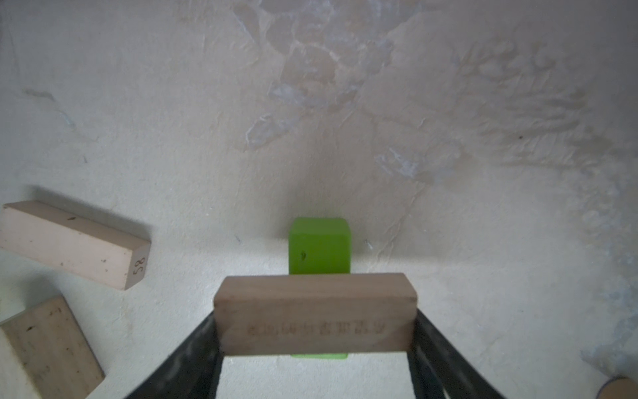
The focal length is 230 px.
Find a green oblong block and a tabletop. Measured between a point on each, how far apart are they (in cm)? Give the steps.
Green oblong block: pixel (319, 245), depth ≈ 10.5 cm
Tabletop: pixel (483, 224), depth ≈ 13.1 cm
Difference in the image plane ≈ 9.6 cm
Depth difference = 13.1 - 10.5 = 2.6 cm
Straight-line distance = sqrt(difference in the image plane^2 + depth difference^2) = sqrt(9.6^2 + 2.6^2) = 9.9 cm
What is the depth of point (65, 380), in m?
0.132
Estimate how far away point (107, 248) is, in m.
0.124
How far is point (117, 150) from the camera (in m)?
0.131
